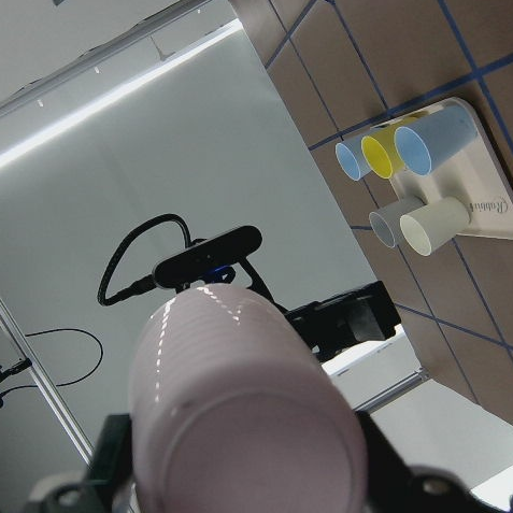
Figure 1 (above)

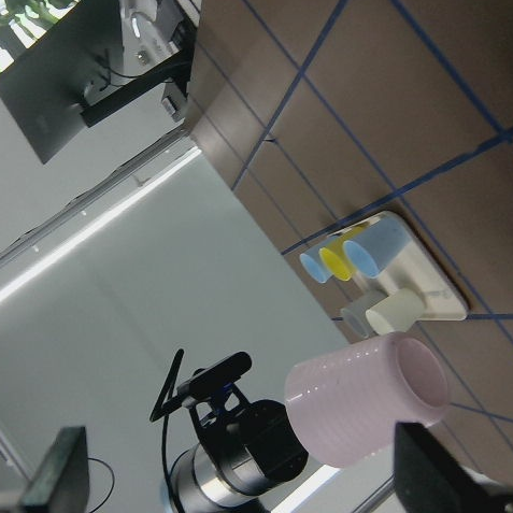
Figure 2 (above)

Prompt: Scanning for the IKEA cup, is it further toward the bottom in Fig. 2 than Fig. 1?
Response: yes

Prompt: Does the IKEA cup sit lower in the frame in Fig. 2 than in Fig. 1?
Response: yes

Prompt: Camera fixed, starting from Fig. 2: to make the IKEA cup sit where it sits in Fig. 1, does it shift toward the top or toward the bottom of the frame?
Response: toward the top

